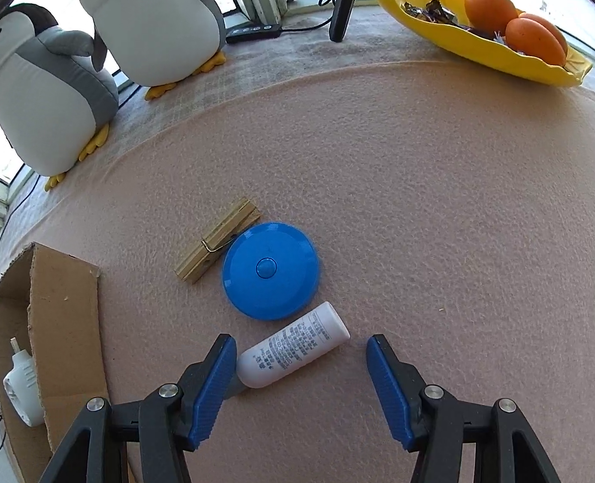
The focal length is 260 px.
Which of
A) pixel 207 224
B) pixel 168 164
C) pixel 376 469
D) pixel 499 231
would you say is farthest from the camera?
pixel 168 164

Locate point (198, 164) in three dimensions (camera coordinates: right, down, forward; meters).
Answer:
(-0.072, -0.058, 0.181)

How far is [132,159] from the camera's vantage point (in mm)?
207

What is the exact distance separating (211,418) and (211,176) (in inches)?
5.85

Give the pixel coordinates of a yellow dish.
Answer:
[484,46]

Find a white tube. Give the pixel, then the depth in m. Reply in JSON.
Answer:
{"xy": [293, 350], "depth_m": 0.106}

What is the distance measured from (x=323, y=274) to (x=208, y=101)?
0.629ft

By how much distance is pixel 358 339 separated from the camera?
0.12 meters

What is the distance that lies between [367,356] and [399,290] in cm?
3.6

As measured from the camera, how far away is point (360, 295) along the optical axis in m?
0.13

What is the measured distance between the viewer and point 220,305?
0.14 meters

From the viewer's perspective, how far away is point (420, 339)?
0.11 meters

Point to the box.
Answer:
(63, 337)

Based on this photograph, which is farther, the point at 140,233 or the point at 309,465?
the point at 140,233

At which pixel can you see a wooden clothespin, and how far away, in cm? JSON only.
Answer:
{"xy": [218, 241], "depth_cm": 14.0}

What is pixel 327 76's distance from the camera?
18.9 cm

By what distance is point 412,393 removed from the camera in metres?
0.07

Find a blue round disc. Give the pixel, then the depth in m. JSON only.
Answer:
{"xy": [271, 271], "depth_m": 0.125}

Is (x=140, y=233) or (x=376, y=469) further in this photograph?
(x=140, y=233)

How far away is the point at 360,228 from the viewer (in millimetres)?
138

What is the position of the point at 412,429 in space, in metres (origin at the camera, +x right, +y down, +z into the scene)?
(0.033, 0.052, 0.056)

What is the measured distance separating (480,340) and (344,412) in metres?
0.08
